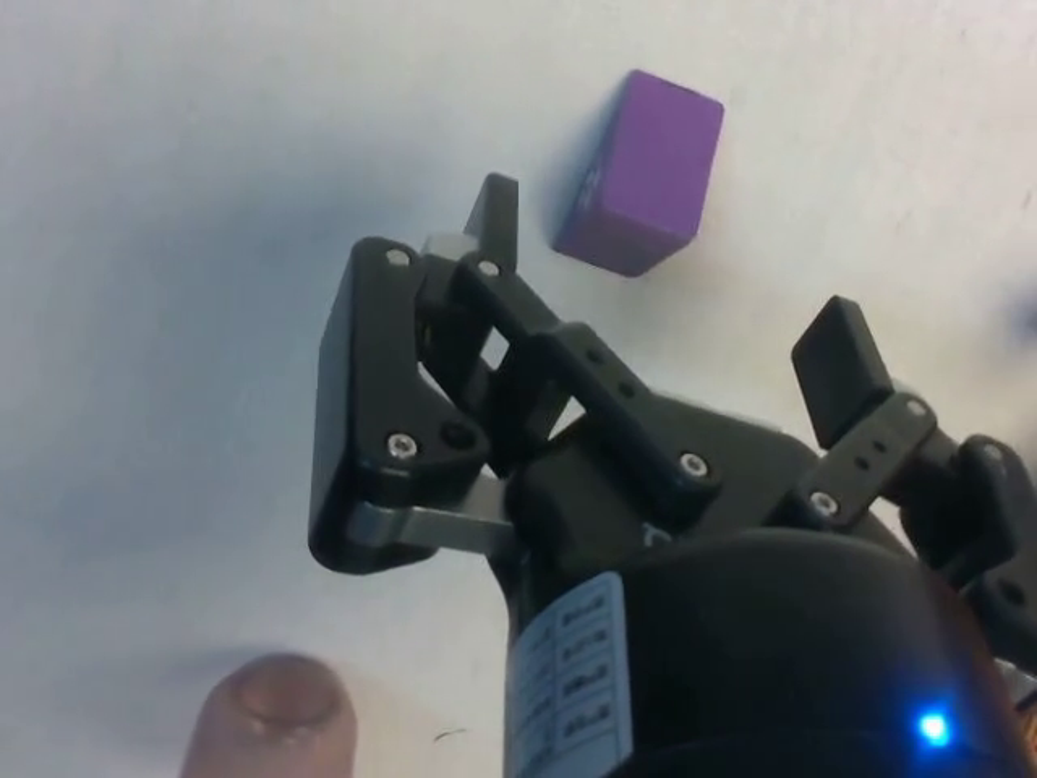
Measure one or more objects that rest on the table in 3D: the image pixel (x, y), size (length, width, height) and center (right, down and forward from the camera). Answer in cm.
purple block: [642, 200]; [5.5, 3.0, 3.2]; [3.3, -5.5, 27.5] cm

